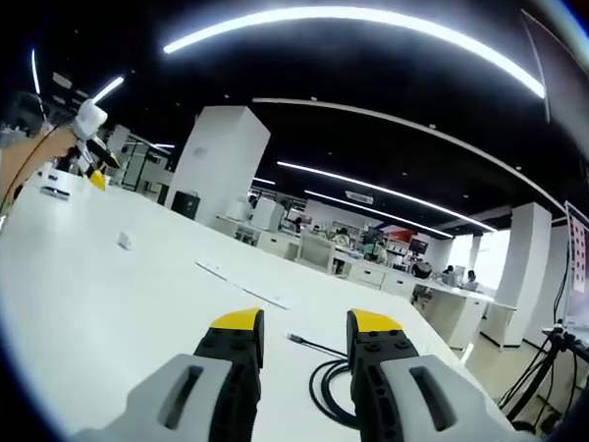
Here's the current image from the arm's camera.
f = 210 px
> How far from the camera would you say point [327, 348] is?
Approximately 0.31 m
> what depth is point [404, 187] at
Approximately 4.24 m
> Judging from the image, how far is point [269, 390] from point [382, 274]?
Approximately 2.29 m
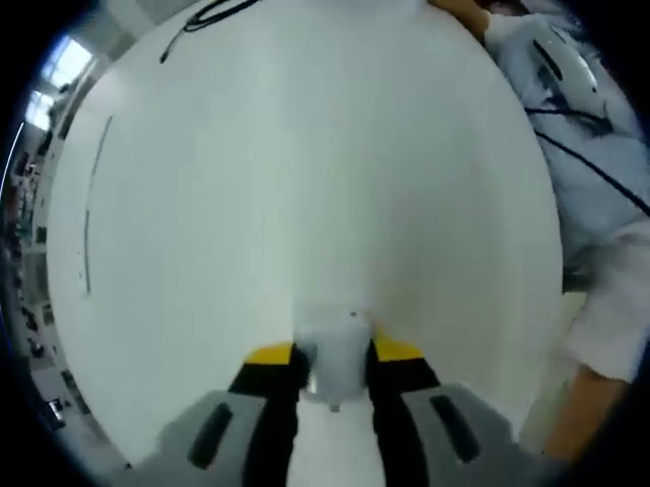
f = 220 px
> How far from the camera would you say point [358, 260] is?
Approximately 0.12 m
> what depth is point [322, 327] at
Approximately 0.10 m
> Judging from the image, how far is point [256, 258] from point [421, 152]?
Approximately 0.13 m
